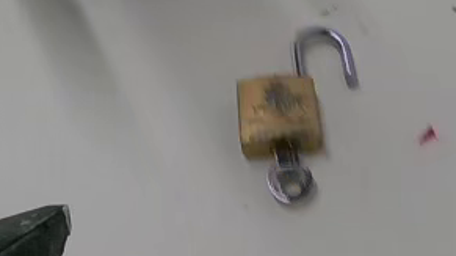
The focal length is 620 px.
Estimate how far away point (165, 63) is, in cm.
20.6
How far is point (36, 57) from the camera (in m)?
0.214
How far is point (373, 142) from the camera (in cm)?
18.4
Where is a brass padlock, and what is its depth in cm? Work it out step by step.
Pixel: (279, 104)
Edge pixels: (236, 85), (320, 121)
Apparent span = √((320 − 236)² + (121 − 85)²) = 91 px
Physical span ≈ 2.7 cm
Depth = focal length × physical span / apparent span = 620 × 2.7 / 91 = 18.4 cm
